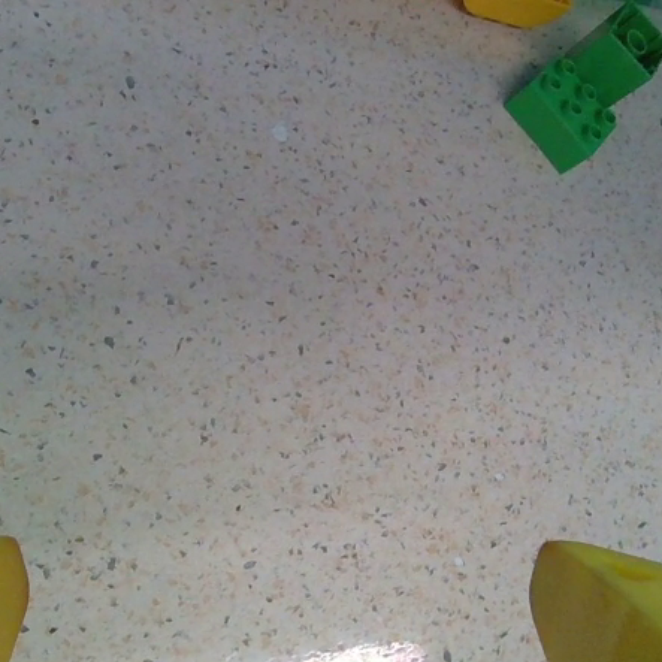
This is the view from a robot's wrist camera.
### From this vantage point, how far off is the green lego @ (559, 111)? Roughly is fine.
0.29 m.

### Confirm or deny: the green lego @ (559, 111) is wider than 0.02 m. Return a boolean.
True

